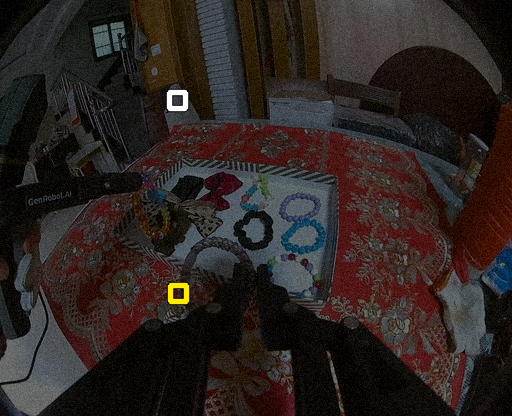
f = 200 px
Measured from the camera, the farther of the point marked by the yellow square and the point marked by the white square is the point marked by the white square.
